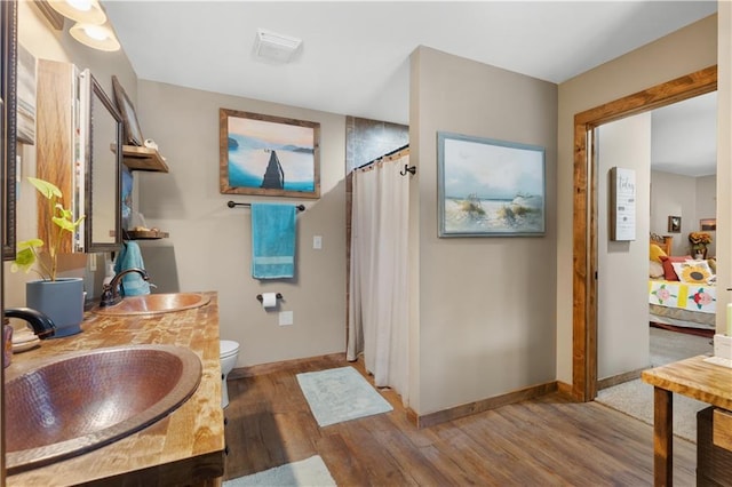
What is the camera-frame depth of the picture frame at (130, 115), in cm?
188.5
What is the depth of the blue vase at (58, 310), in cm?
105.2
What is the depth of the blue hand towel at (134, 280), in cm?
189.3
